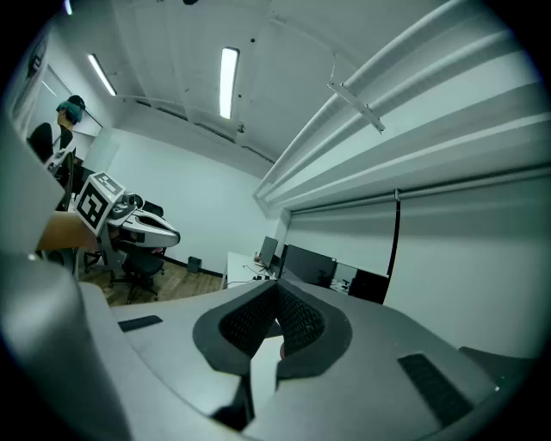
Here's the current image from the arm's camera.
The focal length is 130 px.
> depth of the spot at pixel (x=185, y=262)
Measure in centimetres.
252.3 centimetres
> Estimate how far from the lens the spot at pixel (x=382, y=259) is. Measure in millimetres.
753 millimetres
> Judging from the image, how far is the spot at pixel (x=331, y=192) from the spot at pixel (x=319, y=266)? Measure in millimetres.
774 millimetres
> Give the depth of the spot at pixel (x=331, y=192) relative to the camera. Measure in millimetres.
1221 millimetres
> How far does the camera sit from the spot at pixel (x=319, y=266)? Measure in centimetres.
75.2 centimetres
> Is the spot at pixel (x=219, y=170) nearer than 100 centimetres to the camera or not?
no
